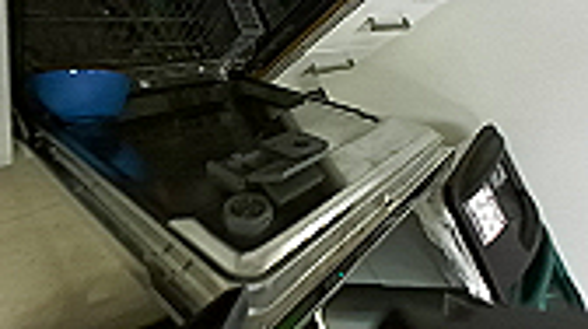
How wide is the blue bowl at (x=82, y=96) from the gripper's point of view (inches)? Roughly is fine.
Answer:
The width of the blue bowl at (x=82, y=96) is 4 inches.
